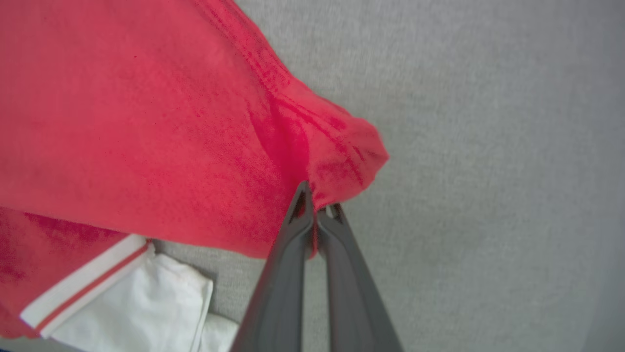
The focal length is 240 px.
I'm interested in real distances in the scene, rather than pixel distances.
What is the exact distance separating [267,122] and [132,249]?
0.123 meters

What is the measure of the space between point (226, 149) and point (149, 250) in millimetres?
88

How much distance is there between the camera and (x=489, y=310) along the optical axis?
183 millimetres

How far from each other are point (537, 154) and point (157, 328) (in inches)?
12.32

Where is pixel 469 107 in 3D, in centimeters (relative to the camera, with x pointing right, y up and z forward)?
(11.7, 4.9, 17.3)

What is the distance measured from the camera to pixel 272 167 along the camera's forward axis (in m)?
0.163

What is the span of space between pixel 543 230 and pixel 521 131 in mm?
83

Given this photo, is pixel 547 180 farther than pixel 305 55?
Yes

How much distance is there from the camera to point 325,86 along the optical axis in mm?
159

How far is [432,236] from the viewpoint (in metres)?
0.175

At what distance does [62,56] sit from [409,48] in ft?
0.765

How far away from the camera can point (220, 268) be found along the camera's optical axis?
0.538 ft

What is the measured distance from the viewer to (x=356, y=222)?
16.8 cm

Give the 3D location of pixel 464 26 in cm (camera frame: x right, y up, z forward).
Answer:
(11.2, 10.7, 17.0)

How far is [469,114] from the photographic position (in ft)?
0.569

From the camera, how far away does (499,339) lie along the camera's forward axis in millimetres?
187

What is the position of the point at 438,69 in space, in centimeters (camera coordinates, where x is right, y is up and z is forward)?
(9.1, 7.4, 16.9)

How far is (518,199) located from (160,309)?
279 millimetres

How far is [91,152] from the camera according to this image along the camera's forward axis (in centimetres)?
15.6
